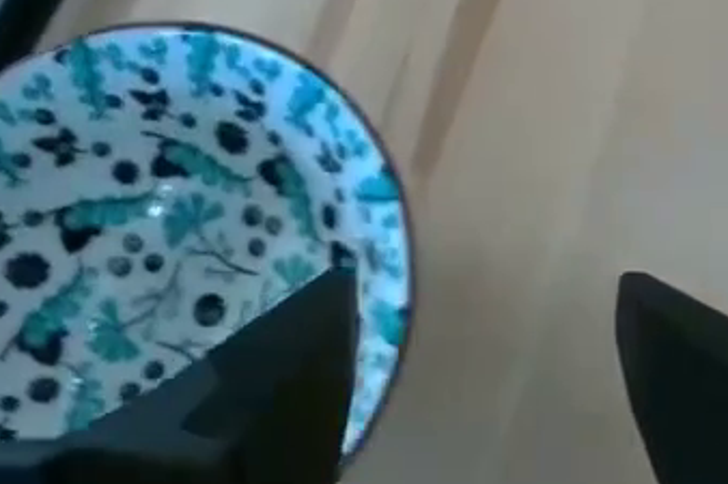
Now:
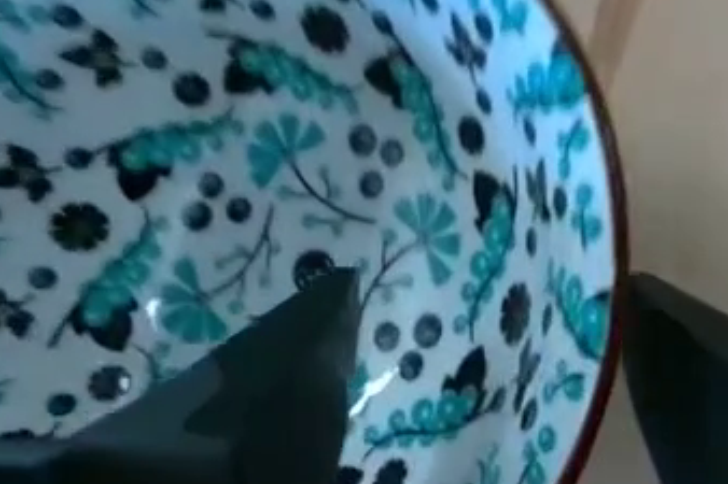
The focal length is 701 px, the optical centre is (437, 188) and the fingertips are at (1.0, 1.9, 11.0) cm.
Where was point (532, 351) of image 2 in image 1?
[363, 348]
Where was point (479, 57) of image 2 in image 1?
[337, 167]
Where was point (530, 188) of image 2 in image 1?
[367, 253]
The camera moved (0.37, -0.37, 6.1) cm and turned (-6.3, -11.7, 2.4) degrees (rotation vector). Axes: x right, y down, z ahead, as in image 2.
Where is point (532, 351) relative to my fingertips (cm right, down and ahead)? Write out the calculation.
Match in image 1: (363, 348)
Lens distortion: small
Without the rotation = (363, 348) rotated by (6.3, 11.7, -2.4) degrees = (512, 268)
Shift in y = 268 − 351 = -83 px
Pixels from centre = 268 − 188 = 80 px
Depth = (focal length × move down − pixels from centre × move ahead) / shift = (701 × (-0.37) − 80 × 6.1) / (-83) = (-259.37 − 488) / (-83) = -747.37 / (-83) = 9.0 cm
Right of the camera = (x − centre x) × depth / focal length = (532 − 437) × 9.0 / 701 = 1.2 cm
Down from the camera = (y − centre y) × depth / focal length = (351 − 188) × 9.0 / 701 = 2.1 cm
Offset = (right, down, depth) − fingertips = (1.2, 2.1, 9.0) − (1.0, 1.9, 11.0) = (0.2, 0.2, -2.0) cm
Between the fingers? yes
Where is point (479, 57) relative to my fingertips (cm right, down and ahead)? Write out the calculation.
Match in image 1: (337, 167)
Lens distortion: small
Without the rotation = (337, 167) rotated by (6.3, 11.7, -2.4) degrees = (478, 91)
Shift in y = 91 − 57 = 34 px
Pixels from centre = 91 − 188 = -97 px
Depth = (focal length × move down − pixels from centre × move ahead) / shift = (701 × (-0.37) − (-97) × 6.1) / 34 = (-259.37 − (-591.7)) / 34 = 332.33 / 34 = 9.8 cm
Right of the camera = (x − centre x) × depth / focal length = (479 − 437) × 9.8 / 701 = 0.6 cm
Down from the camera = (y − centre y) × depth / focal length = (57 − 188) × 9.8 / 701 = -1.8 cm
Offset = (right, down, depth) − fingertips = (0.6, -1.8, 9.8) − (1.0, 1.9, 11.0) = (-0.4, -3.7, -1.2) cm
Between the fingers? no
